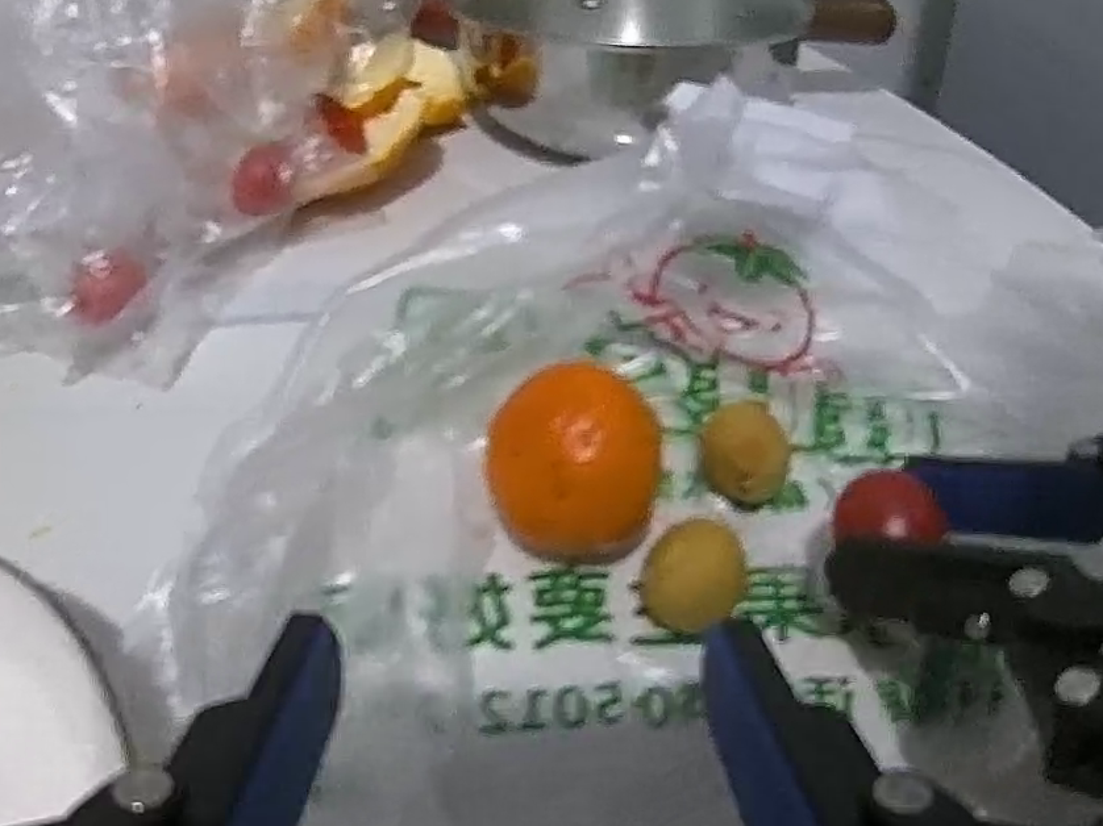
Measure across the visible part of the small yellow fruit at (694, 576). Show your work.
Real span ≈ 2.7 cm
Endpoints: (652, 619), (736, 535)
Span in the image = sqrt((736 - 652)^2 + (619 - 535)^2) = 119 px
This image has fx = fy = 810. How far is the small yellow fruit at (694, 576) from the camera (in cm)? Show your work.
Distance = focal length * real span / span in the image = 810 * 2.7 / 119 = 18.4 cm
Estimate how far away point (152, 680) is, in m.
0.175
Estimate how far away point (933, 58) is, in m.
0.741
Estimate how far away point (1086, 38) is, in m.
0.373
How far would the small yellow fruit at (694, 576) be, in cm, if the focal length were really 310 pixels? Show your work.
Distance = focal length * real span / span in the image = 310 * 2.7 / 119 = 7.0 cm
